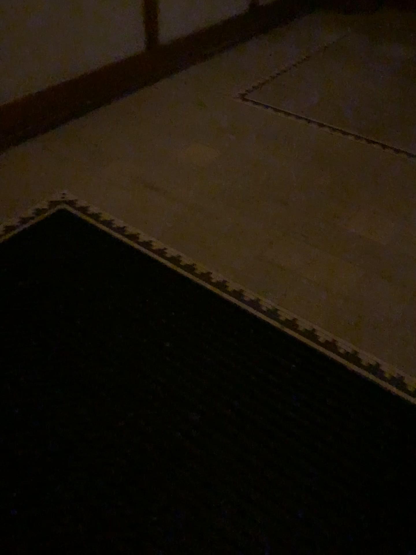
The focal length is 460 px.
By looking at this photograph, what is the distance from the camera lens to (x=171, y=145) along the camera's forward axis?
8.52 ft

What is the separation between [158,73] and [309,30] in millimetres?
1794

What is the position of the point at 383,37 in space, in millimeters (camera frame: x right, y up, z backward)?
(1601, 2130, -4184)

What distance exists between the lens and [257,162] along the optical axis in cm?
251

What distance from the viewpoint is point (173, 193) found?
226cm

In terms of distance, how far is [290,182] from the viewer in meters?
2.39

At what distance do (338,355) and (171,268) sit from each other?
2.38 ft

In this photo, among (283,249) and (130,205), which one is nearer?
(283,249)

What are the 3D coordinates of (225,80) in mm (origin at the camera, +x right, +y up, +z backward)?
(131, 1380, -3326)

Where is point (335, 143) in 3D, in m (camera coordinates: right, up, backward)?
(0.76, 0.76, -2.71)

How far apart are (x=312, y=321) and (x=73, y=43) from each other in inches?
82.2

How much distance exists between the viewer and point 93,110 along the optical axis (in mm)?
2873

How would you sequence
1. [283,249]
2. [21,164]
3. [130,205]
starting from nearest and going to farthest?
[283,249] → [130,205] → [21,164]

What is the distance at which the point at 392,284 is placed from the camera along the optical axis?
1.88 m

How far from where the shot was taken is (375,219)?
2.19m

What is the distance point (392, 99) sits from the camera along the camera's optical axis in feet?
10.5

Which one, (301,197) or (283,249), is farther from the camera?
(301,197)

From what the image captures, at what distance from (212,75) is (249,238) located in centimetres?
186

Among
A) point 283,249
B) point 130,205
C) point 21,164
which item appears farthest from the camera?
point 21,164

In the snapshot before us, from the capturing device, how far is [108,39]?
2.80 metres

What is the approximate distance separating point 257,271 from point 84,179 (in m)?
1.03

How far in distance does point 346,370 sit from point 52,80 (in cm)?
221

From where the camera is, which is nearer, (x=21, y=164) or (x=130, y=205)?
(x=130, y=205)
